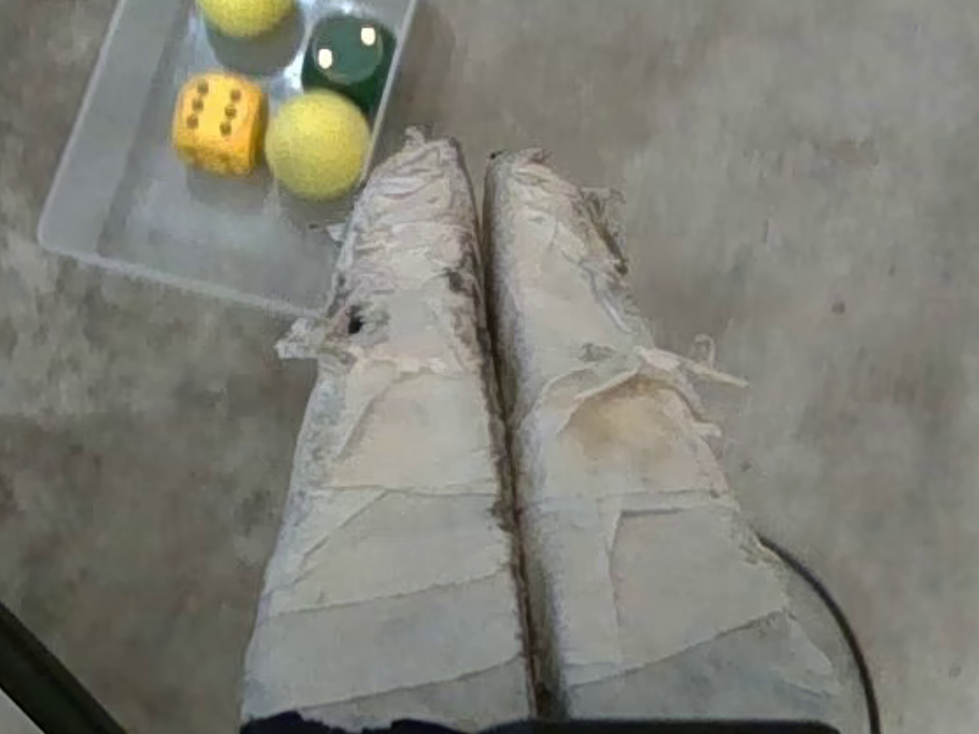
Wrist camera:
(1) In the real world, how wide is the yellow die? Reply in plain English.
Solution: The true width of the yellow die is 5.7 centimeters.
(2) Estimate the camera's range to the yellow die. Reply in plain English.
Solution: The distance from the camera to the yellow die is 70.1 centimeters.
